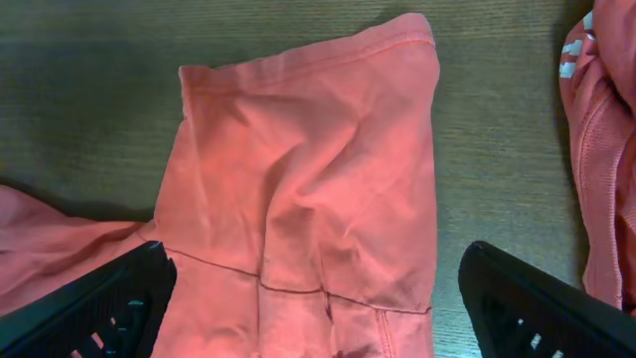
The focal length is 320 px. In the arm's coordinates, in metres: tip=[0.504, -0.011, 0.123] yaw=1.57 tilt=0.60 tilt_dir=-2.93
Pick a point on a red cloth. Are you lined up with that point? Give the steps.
Red cloth: pixel (294, 223)
Spot straight below the gripper: (340, 261)
Error right in the picture ≈ -0.029 m
Error up in the picture ≈ 0.023 m
Picture right, in the arm's axes = (cos(yaw), sin(yaw)) = (cos(1.57), sin(1.57)) = (0.001, 1.000)
Picture up, in the arm's axes = (-sin(yaw), cos(yaw)) = (-1.000, 0.001)
Move = error right × picture right + error up × picture up = -0.029 × (0.001, 1.000) + 0.023 × (-1.000, 0.001) = (-0.023, -0.029) m
Target = tip + move = (0.504, -0.011) + (-0.023, -0.029) = (0.481, -0.040) m
Distance to move = √((-0.023)² + (-0.029)²) = 0.037 m
Lined up (within 0.02 m)? 0.037 ≥ 0.02, so no
